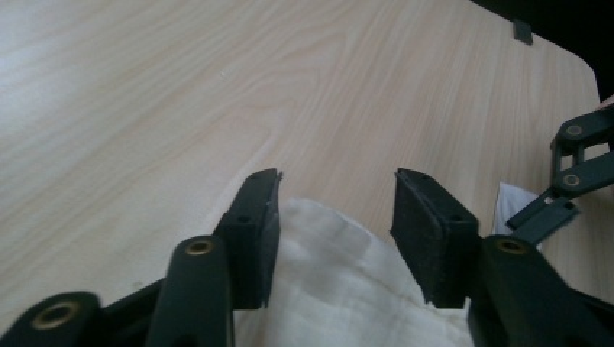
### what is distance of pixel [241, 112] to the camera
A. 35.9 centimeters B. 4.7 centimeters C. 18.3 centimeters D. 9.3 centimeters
C

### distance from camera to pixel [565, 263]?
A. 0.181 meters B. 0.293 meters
A

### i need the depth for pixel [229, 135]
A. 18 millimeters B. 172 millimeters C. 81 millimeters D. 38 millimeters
B

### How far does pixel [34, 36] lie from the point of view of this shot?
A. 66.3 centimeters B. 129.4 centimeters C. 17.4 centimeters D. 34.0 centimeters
C

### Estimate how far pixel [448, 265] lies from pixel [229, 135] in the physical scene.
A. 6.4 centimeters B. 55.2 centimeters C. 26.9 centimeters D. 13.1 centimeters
D

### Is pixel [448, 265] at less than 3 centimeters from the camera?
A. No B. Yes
A

